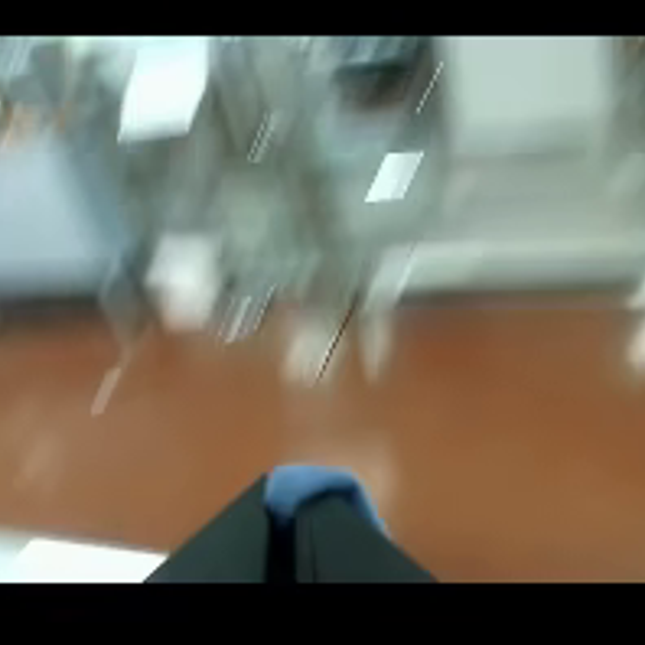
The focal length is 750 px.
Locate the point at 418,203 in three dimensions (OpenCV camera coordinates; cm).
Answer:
(14.9, -18.5, 118.7)

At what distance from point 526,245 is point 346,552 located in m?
1.09

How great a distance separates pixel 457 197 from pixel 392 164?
0.11m

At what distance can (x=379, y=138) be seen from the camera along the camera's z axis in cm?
114.6

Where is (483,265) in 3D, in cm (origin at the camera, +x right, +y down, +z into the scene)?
(25.2, -8.9, 119.2)

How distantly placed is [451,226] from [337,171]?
0.20m

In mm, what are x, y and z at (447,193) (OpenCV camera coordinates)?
(192, -198, 1174)

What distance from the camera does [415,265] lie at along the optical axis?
1.22 metres

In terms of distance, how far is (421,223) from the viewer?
120.1 centimetres

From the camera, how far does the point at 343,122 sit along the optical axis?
1142mm

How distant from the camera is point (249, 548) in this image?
147 mm

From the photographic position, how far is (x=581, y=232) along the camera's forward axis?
1153 millimetres

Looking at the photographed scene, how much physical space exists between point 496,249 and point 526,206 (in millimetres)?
78

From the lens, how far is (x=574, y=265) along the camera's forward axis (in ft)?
3.78

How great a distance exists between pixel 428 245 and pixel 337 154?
0.21 meters

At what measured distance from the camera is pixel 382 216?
47.41 inches

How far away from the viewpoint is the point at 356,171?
1176mm
